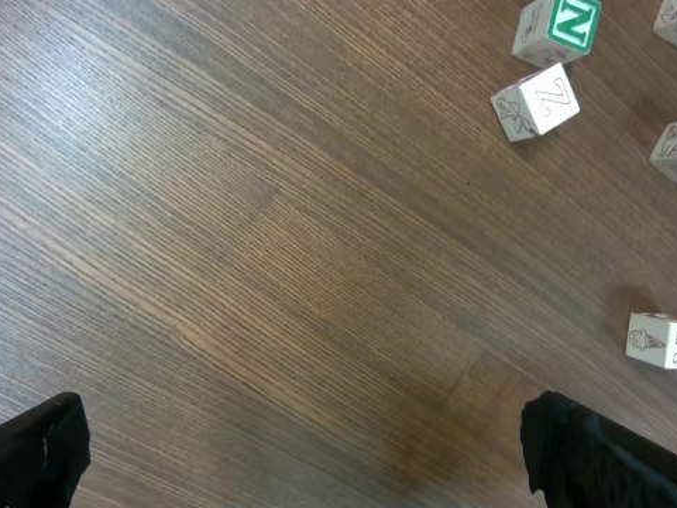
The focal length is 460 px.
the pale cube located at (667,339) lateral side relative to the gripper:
right
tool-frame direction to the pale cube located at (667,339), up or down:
down
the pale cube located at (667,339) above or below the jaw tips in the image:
above
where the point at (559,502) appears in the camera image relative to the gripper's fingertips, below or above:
below
